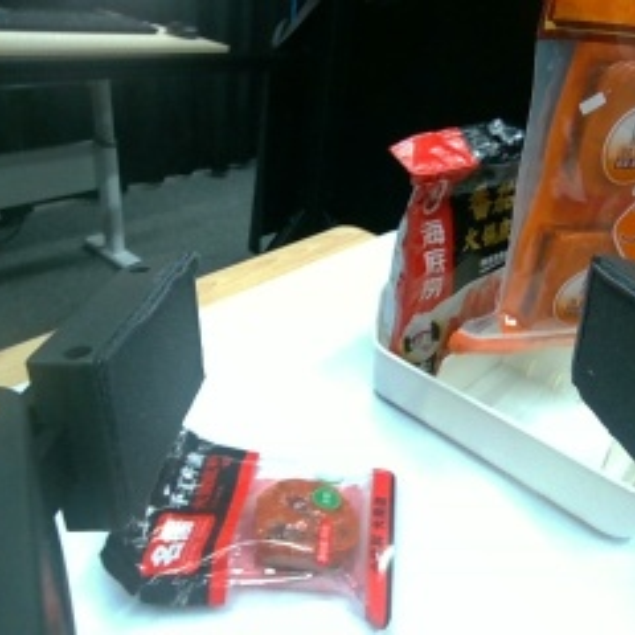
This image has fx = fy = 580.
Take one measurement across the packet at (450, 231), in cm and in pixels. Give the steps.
Real size ~ 16.0 cm
Edge pixels: (443, 351), (457, 129)
Size in pixels = sqrt((457 - 443)**2 + (351 - 129)**2) = 222 px
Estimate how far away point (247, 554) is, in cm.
29.9
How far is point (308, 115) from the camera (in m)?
1.555
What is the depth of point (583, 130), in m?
0.268
